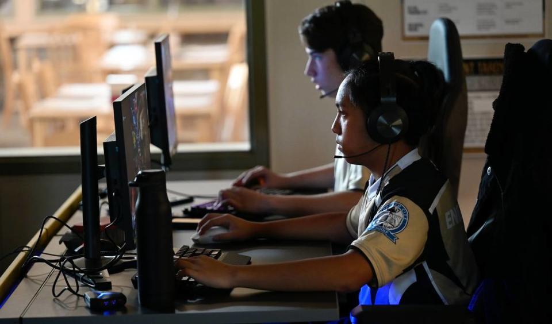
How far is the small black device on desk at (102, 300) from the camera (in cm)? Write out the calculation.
Edges: (84, 300), (126, 300)
Actual span ≈ 8.8 cm
Span in the image = 126 − 84 = 42 px
Focal length ≈ 1810 px
Distance from the camera = focal length × actual span ÷ span in the image = 1810 × 8.8 ÷ 42 = 379.2 cm
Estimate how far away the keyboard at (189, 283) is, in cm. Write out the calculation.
Edges: (131, 278), (231, 290)
Actual span ≈ 22.1 cm
Span in the image = √((231 − 131)² + (290 − 278)²) = 101 px
Distance from the camera = focal length × actual span ÷ span in the image = 1810 × 22.1 ÷ 101 = 396.0 cm
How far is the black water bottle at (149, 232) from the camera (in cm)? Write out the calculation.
Edges: (149, 169), (158, 311)
Actual span ≈ 29.1 cm
Span in the image = √((158 − 149)² + (311 − 169)²) = 142 px
Distance from the camera = focal length × actual span ÷ span in the image = 1810 × 29.1 ÷ 142 = 370.9 cm
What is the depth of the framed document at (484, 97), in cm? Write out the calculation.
Edges: (481, 58), (482, 149)
Actual span ≈ 27.0 cm
Span in the image = √((482 − 481)² + (149 − 58)²) = 91 px
Distance from the camera = focal length × actual span ÷ span in the image = 1810 × 27.0 ÷ 91 = 537.0 cm
